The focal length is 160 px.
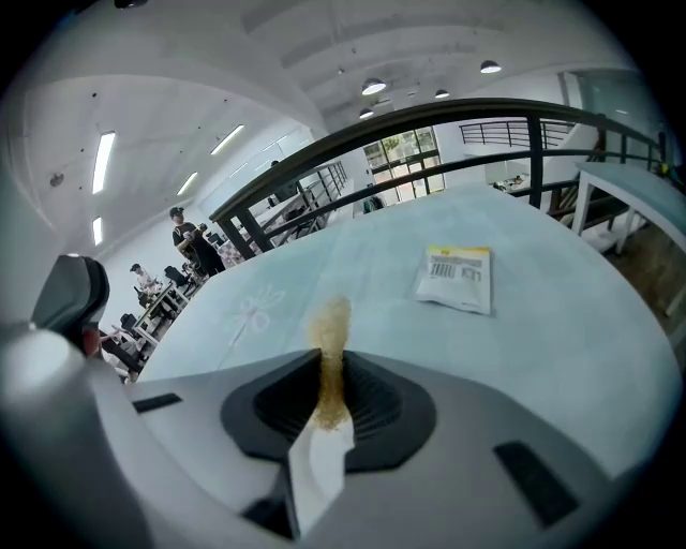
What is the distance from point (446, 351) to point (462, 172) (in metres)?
6.672

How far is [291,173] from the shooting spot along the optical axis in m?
0.545

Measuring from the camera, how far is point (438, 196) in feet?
1.171

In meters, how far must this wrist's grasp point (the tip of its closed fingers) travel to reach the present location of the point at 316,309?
0.135

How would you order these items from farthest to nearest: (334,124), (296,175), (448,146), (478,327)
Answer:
(334,124) → (448,146) → (296,175) → (478,327)

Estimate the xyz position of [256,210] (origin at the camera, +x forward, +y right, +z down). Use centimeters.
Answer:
(445.0, -236.7, -188.7)

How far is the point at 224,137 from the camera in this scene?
289.5 centimetres

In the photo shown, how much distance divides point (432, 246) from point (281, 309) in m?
0.276

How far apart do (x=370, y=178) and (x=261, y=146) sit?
408.2 cm

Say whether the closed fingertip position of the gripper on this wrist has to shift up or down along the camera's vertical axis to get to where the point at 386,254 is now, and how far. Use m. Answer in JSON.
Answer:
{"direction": "up", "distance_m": 0.084}

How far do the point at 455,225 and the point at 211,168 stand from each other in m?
6.151

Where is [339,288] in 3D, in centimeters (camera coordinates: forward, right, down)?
(25.4, 0.7, 2.6)

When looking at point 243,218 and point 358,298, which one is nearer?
point 358,298

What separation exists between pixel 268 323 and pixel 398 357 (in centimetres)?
21.4

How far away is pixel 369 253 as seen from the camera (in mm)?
293

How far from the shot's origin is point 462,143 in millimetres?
3561

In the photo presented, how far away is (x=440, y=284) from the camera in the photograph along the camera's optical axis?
0.172m

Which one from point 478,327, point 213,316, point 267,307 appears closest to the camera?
point 478,327

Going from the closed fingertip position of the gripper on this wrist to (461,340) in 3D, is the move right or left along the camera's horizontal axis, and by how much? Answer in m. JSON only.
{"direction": "right", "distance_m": 0.125}

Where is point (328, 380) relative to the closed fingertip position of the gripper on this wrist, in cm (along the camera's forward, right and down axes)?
(-1.6, 0.3, 1.5)

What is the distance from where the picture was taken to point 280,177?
55.4 cm

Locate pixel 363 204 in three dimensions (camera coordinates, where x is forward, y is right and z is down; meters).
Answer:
(6.189, 1.174, -2.779)

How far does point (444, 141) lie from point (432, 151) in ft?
2.620

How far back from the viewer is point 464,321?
0.132 meters

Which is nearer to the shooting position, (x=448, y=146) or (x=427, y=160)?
(x=448, y=146)

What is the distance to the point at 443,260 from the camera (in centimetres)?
19.7
